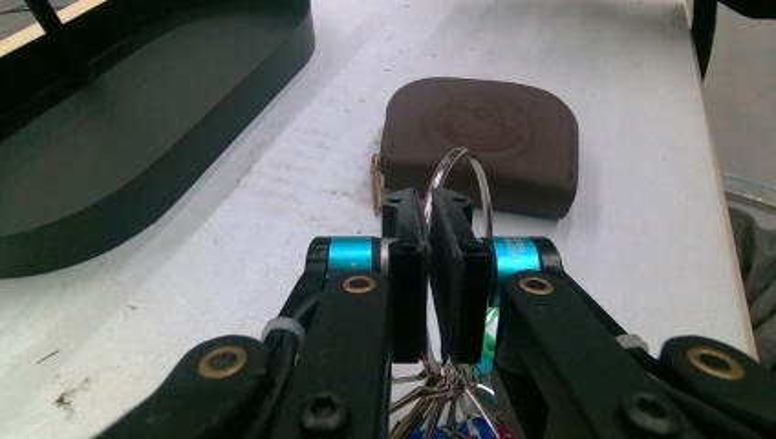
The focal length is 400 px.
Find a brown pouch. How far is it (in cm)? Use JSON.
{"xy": [506, 119], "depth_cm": 22.2}
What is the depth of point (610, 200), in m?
0.224
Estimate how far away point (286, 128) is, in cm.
25.9
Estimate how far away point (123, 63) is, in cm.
30.4
